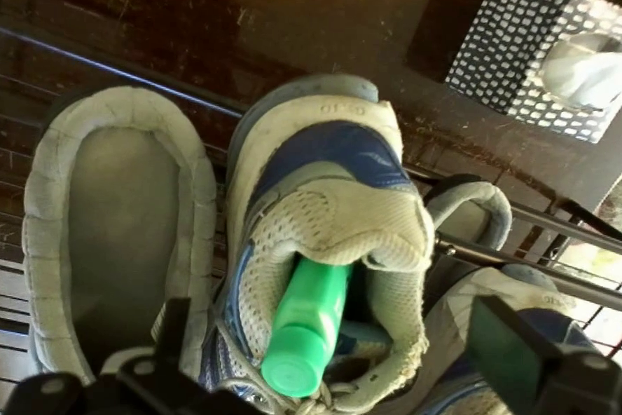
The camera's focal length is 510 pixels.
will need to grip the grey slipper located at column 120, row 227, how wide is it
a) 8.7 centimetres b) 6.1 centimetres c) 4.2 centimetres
a
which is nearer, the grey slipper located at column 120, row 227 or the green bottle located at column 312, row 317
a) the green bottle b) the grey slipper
a
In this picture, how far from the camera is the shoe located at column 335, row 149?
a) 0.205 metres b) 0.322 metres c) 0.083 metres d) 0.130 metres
a
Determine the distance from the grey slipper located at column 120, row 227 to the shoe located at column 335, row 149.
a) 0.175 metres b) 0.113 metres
b
